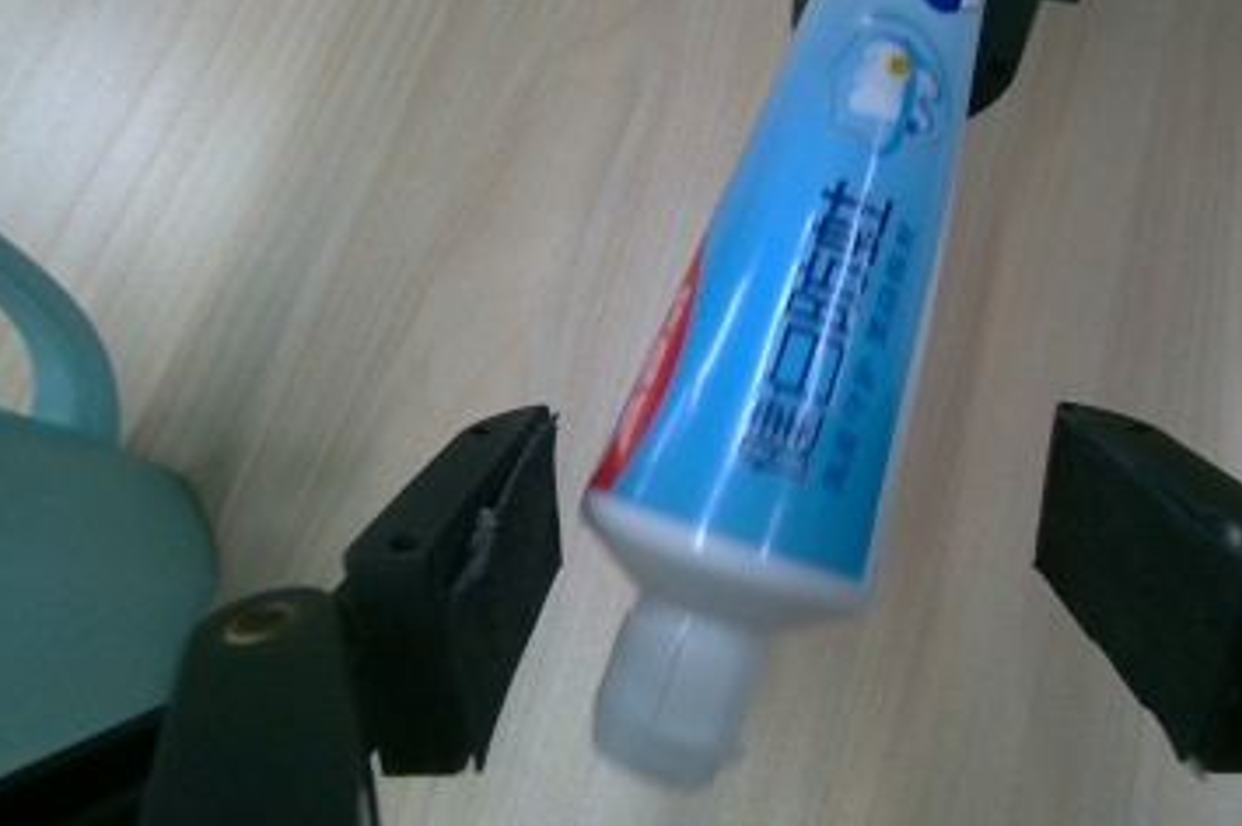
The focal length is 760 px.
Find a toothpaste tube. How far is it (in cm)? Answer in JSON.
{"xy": [799, 320], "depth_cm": 8.1}
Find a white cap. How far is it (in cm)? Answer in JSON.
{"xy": [676, 698], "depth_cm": 8.1}
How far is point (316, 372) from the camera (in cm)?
18.5
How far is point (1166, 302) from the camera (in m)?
0.169
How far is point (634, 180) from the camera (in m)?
0.190
